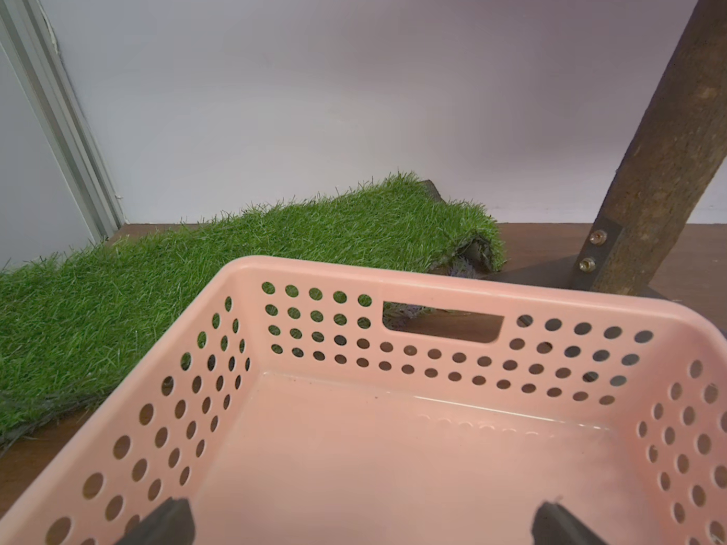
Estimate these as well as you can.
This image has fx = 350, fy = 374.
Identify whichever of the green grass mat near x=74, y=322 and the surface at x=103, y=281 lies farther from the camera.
The surface at x=103, y=281.
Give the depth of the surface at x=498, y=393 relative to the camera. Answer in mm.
236 millimeters.
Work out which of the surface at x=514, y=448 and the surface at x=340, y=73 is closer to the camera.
The surface at x=514, y=448.
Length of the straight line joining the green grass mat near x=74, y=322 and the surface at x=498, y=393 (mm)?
321 millimeters.
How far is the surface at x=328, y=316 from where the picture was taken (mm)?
228 millimeters.
